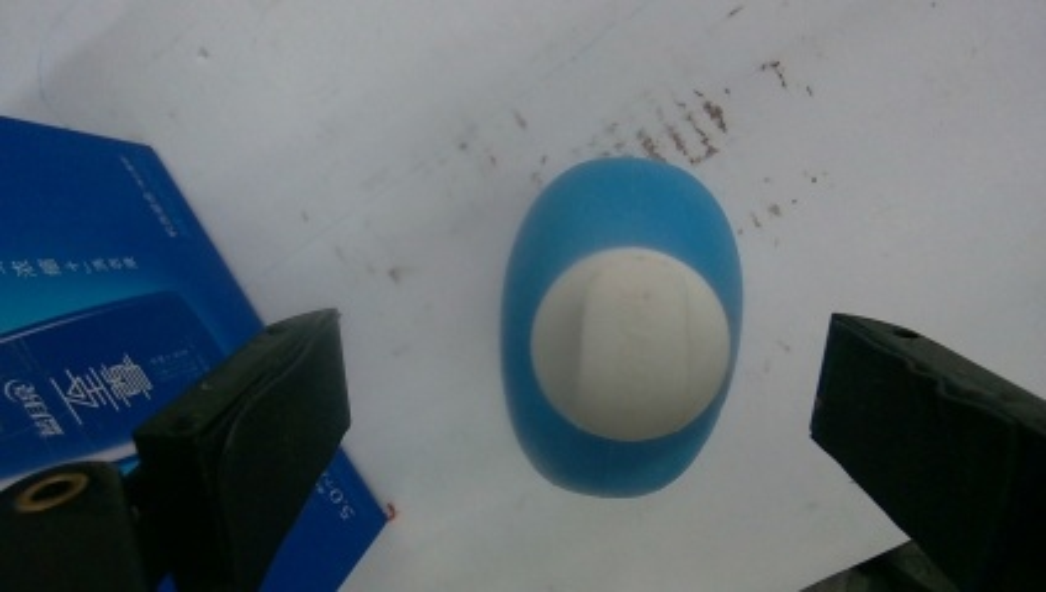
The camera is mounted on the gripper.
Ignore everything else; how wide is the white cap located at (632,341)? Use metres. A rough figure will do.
0.03 m
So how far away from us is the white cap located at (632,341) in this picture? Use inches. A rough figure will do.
3 in
